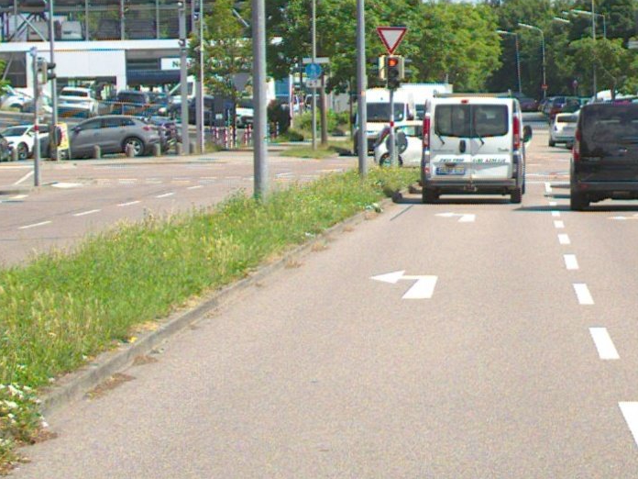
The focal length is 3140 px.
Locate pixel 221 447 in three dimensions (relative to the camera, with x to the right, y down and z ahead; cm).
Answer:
(-45, 96, 1467)

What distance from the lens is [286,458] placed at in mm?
14194

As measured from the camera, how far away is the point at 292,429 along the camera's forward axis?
15.7 m

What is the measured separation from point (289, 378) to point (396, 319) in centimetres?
568

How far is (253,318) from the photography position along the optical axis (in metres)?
24.5

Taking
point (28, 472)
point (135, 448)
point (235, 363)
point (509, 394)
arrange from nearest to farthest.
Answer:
point (28, 472) → point (135, 448) → point (509, 394) → point (235, 363)

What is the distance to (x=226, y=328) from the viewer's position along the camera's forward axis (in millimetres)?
23392

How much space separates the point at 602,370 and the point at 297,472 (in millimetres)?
5593

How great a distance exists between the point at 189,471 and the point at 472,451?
1549 mm

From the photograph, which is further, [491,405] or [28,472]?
[491,405]

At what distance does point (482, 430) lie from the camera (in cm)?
1543

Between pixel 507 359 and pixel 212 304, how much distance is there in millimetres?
4139

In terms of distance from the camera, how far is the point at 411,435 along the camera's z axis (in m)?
15.3

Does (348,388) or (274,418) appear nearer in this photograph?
(274,418)

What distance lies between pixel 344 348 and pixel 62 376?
4957mm

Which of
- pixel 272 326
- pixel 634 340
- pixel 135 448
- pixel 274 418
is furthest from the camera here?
pixel 272 326

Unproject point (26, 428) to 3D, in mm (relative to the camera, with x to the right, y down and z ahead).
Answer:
(-1340, 858, 14479)

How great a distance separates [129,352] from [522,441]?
4.72 m

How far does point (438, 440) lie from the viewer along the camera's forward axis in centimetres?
1497

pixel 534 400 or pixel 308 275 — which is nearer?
pixel 534 400

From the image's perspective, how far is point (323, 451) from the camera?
14.6 m

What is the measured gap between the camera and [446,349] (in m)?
20.9

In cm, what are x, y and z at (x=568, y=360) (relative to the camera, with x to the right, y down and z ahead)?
(159, 76, 1990)
